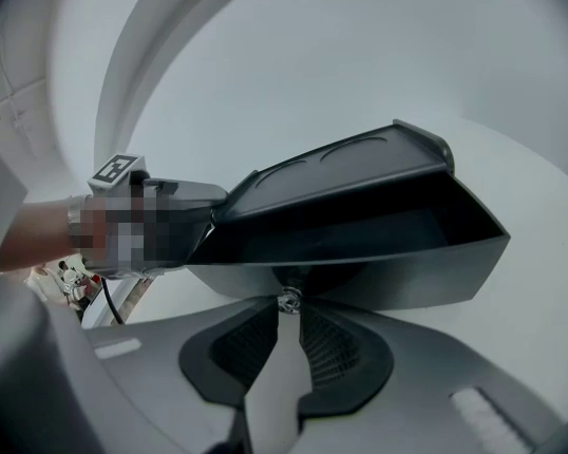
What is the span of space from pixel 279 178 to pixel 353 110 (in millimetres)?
332

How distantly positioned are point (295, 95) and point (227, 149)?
30.2 centimetres

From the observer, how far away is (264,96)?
371 mm

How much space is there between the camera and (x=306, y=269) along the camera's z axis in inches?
4.20

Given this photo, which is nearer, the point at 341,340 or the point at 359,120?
the point at 341,340

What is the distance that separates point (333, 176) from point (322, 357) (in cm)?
14.1

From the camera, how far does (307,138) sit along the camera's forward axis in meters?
0.429

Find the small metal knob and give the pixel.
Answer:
(287, 299)

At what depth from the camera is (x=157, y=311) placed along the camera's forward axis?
0.762 feet

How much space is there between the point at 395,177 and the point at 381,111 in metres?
0.374

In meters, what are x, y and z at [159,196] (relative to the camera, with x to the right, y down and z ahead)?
(-0.137, -0.032, 0.149)

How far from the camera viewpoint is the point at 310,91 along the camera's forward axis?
1.088 feet

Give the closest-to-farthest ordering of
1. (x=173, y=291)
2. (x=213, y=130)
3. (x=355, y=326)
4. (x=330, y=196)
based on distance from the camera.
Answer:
(x=355, y=326) < (x=330, y=196) < (x=173, y=291) < (x=213, y=130)

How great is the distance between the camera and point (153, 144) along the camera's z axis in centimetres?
59.3

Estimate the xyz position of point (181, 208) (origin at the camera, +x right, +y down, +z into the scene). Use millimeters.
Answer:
(-114, -20, 160)

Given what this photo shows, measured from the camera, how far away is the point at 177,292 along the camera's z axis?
0.821 feet

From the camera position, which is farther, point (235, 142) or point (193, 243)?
point (235, 142)

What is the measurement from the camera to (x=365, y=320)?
0.068 meters
